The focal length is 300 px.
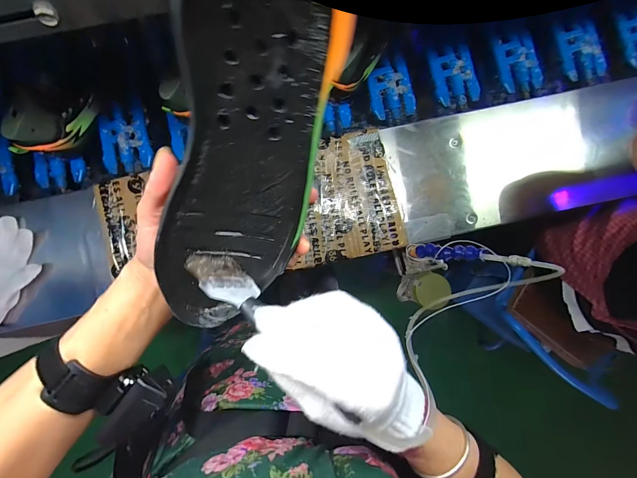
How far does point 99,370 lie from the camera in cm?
24.4

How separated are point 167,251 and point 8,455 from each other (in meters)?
0.194

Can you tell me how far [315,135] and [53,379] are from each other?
27.5 centimetres

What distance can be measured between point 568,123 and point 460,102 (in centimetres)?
74.0

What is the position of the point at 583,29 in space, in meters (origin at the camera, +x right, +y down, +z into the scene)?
(0.580, -0.458, 0.652)

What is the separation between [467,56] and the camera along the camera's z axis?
2.127ft

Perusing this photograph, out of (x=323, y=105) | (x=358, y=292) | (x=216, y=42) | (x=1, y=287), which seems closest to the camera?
(x=216, y=42)

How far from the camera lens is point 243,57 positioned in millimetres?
166

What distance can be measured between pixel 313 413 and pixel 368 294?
113.6cm

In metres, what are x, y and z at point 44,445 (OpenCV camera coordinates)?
(-0.219, 0.165, 0.239)

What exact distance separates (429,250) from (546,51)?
0.804m

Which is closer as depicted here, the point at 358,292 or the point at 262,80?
the point at 262,80

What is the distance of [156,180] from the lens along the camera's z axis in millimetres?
194

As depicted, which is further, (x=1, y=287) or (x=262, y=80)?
(x=1, y=287)

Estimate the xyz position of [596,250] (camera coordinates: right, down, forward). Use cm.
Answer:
(62.3, 2.7, 66.8)

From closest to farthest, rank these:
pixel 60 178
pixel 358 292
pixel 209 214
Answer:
1. pixel 209 214
2. pixel 60 178
3. pixel 358 292

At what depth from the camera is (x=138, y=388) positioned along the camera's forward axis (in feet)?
0.840

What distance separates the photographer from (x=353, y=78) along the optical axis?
556 mm

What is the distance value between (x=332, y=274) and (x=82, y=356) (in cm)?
116.4

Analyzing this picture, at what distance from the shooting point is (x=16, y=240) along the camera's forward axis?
22.00 inches

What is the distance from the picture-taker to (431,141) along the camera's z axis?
0.601 meters

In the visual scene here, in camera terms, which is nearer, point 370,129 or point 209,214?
point 209,214

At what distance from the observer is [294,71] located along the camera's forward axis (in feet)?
0.571
